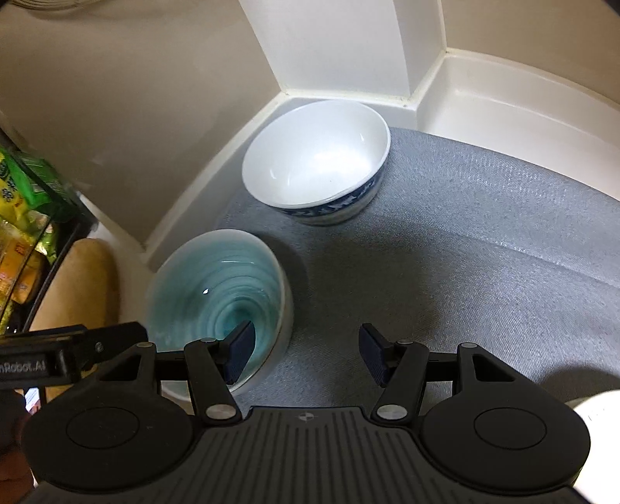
the spot at pixel (128, 209) distance from viewpoint: 8.1 inches
camera-nearest of the spot at pixel (131, 415) and the spot at pixel (432, 267): the spot at pixel (131, 415)
the spot at pixel (135, 132) depth (from camera): 7.1 inches
depth order the spot at pixel (565, 306) vs the spot at pixel (376, 42) - farther: the spot at pixel (376, 42)
the spot at pixel (446, 347) depth value: 6.7 inches
